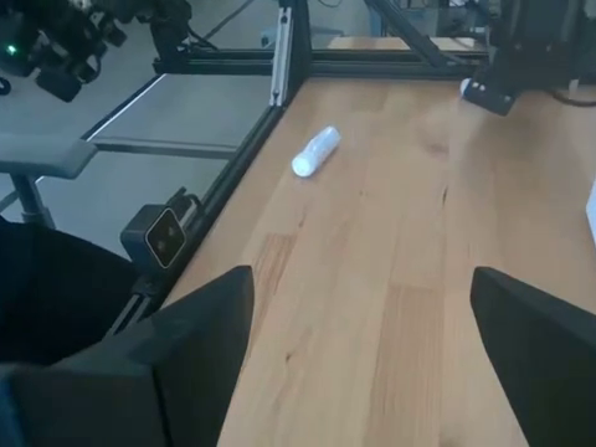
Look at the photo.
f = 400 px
Input: Am I right that point column 180, row 169 is closer to the camera than point column 391, row 430, or not?
Output: nope
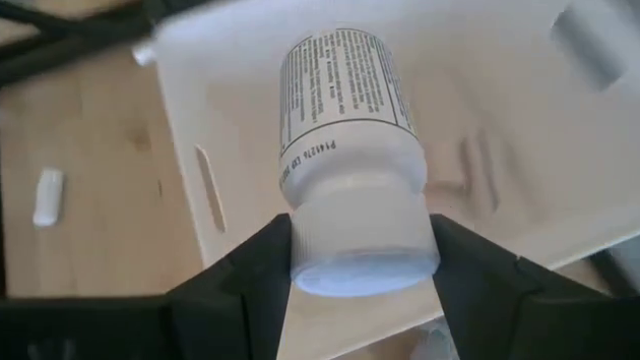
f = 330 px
Input: Am I right that point column 125, row 11 is closer to the camera than point column 379, row 214, or not?
Output: nope
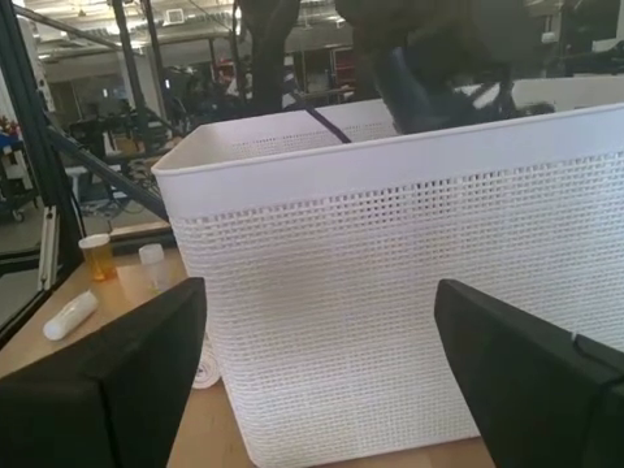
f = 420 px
Input: Am I right that point column 273, row 248 is closer to the camera than point column 390, row 336, or not?
Output: yep
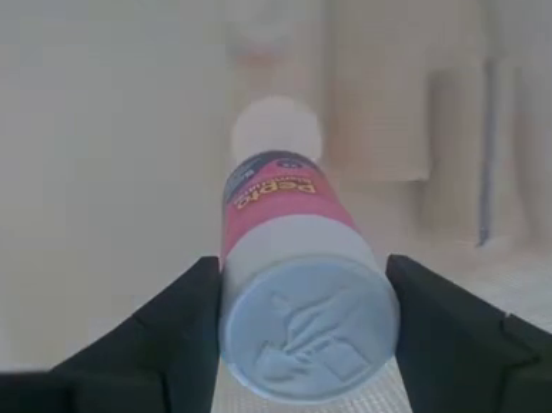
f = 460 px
Input: Am I right that point column 159, row 341 is closer to the camera than point column 395, row 0, or not?
Output: yep
